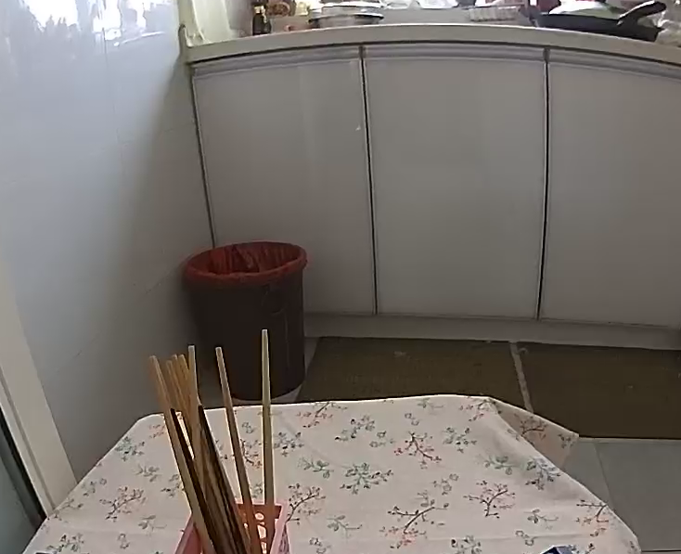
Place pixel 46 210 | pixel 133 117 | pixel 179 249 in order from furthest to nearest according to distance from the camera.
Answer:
1. pixel 179 249
2. pixel 133 117
3. pixel 46 210

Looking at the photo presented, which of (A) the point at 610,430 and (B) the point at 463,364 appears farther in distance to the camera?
(B) the point at 463,364

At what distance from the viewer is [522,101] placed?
1.18 m

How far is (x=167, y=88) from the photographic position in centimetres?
116.6

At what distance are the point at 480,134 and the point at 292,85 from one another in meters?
0.42

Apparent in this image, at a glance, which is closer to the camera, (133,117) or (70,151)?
(70,151)

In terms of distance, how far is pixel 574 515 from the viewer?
20.05 inches

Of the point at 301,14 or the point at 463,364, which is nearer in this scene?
the point at 463,364

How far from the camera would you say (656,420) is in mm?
1065

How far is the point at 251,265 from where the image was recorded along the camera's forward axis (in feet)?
4.39

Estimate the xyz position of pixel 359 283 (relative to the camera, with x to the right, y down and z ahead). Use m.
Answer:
(0.046, 0.015, 1.400)

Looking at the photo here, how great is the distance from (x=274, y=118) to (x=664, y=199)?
918 millimetres

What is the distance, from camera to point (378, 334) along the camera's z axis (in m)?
1.45

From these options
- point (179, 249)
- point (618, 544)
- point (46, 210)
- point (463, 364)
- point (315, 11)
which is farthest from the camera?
point (315, 11)

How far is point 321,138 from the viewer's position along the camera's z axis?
4.213 ft

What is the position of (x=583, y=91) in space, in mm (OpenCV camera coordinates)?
(532, -433, 1149)

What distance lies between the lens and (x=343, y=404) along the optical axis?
2.295 ft

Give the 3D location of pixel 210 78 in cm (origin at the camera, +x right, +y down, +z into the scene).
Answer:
(-29.2, -47.7, 127.0)

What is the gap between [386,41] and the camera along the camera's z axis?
1183 millimetres

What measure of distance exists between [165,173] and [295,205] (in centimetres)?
32.1

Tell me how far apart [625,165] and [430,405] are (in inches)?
33.41

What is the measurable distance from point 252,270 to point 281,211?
159 mm

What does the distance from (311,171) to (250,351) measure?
43.8 centimetres
